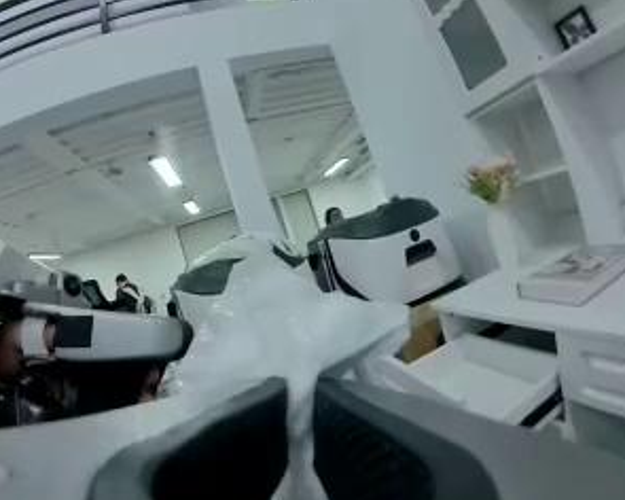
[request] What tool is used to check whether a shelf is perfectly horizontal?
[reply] A spirit level
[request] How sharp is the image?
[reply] It is rather soft and low in detail, especially in the background.
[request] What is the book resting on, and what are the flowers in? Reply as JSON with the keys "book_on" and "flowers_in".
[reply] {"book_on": "white desk", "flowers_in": "white vase"}
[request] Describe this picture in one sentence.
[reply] A gripper with dark pads holds a crinkled, translucent white plastic bag in a white room with a desk, shelves and an open drawer, while people are visible in the background.
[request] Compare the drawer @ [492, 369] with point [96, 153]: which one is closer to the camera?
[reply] The drawer @ [492, 369].
